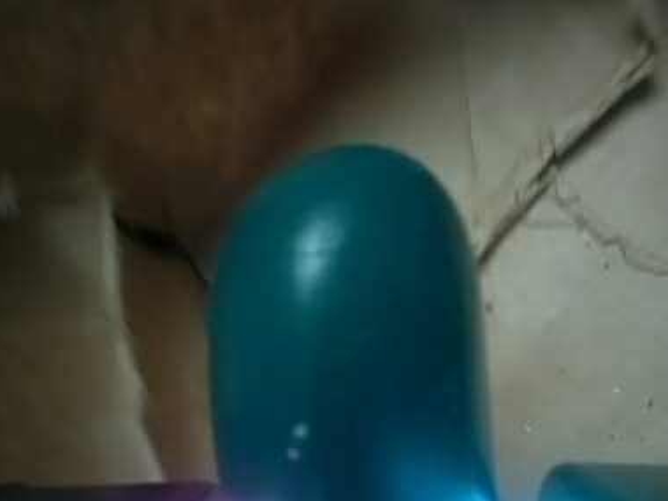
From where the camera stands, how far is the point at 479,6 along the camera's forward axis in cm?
17.9

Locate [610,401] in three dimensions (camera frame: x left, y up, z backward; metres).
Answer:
(-0.073, -0.039, -0.145)

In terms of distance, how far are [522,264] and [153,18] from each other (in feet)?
0.42

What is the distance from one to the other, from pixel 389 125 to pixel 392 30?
31 mm

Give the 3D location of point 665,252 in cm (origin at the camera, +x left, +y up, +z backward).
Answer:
(-8.6, 0.0, -14.7)

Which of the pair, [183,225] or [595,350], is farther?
[183,225]

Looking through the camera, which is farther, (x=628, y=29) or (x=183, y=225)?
(x=183, y=225)

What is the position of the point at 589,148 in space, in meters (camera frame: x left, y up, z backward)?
(-0.070, 0.028, -0.159)

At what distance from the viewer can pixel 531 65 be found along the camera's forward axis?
0.17m

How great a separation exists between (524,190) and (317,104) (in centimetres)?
7.6

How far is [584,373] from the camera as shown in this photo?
0.492 ft

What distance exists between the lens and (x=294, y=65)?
0.665 feet

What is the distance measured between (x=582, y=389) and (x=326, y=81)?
0.13 m

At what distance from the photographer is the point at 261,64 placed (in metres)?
0.20

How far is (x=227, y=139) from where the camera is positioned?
204 mm

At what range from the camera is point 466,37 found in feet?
0.59

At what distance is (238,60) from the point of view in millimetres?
194

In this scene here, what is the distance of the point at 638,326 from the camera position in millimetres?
146

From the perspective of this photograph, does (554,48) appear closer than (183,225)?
Yes

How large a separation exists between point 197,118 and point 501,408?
0.13 meters
